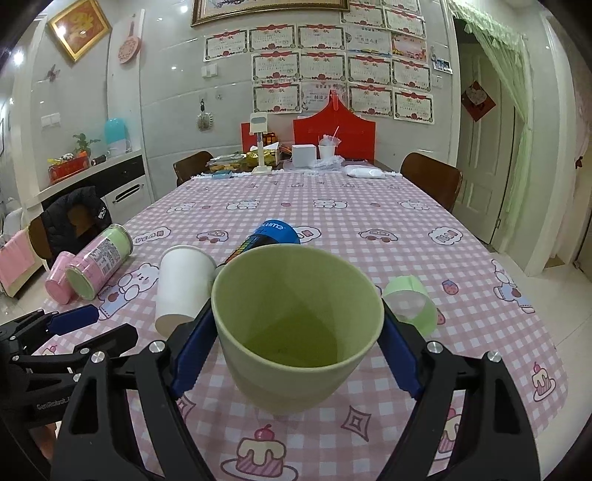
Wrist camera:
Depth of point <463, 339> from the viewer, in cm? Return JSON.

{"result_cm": 18.2}

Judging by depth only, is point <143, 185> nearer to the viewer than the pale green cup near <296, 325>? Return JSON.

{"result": false}

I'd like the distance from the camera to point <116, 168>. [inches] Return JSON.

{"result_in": 41.1}

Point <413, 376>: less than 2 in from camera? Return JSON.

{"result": false}

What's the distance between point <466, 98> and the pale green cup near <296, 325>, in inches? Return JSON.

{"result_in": 99.1}

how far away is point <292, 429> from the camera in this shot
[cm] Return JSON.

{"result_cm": 13.1}

